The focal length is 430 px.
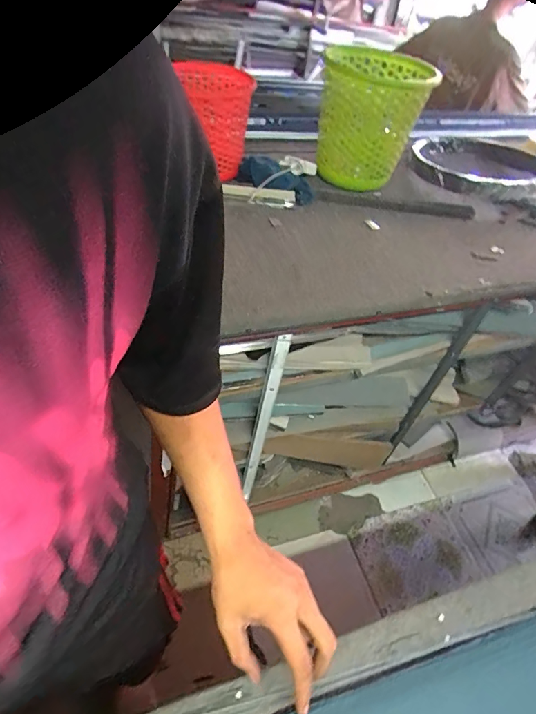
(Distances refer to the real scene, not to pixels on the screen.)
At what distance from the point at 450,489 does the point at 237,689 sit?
1.42 meters

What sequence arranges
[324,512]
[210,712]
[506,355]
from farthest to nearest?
1. [324,512]
2. [506,355]
3. [210,712]

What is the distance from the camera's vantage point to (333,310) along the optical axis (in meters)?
0.71

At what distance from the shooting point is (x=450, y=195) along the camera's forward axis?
3.190 feet

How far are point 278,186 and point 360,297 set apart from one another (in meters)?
0.32

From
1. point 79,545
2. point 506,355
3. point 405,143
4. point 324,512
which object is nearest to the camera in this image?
point 79,545

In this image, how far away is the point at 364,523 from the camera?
5.116 ft

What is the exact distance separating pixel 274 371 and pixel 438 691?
0.53 m

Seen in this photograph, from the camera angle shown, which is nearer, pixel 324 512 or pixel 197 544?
pixel 197 544

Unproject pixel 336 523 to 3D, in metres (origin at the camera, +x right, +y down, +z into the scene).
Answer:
(0.251, 0.607, 1.567)

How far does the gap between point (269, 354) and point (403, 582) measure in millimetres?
1076

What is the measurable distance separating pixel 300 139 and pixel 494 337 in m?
0.69

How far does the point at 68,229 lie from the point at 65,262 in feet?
0.05

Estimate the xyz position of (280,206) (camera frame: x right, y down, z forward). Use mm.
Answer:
(26, -311, 883)

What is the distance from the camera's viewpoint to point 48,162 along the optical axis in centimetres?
18.6

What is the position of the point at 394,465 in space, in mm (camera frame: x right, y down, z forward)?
(459, 394, 1552)

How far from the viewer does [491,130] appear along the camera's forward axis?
1.14 metres

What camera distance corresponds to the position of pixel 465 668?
476 mm

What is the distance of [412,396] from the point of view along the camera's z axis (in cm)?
119.1

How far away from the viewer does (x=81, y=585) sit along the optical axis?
0.36 m

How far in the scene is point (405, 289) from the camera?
30.27 inches

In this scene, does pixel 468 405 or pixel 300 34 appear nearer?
pixel 468 405

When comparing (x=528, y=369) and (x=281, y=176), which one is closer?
(x=281, y=176)
